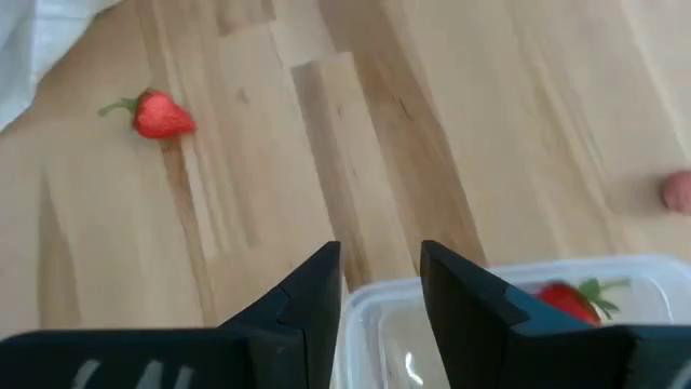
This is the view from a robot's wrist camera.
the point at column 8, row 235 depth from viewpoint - 24.1 cm.
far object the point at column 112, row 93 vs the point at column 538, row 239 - The point at column 112, row 93.
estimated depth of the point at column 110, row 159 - 24.3 cm.
